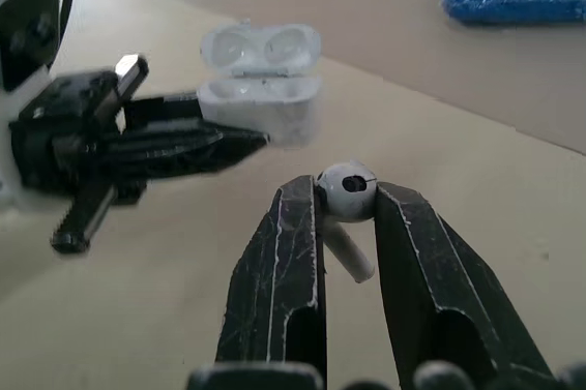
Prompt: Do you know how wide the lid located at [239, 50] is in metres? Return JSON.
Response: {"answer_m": 0.020}

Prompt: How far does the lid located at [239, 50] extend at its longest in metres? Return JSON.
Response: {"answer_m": 0.051}

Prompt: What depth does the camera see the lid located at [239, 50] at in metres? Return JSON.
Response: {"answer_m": 0.178}

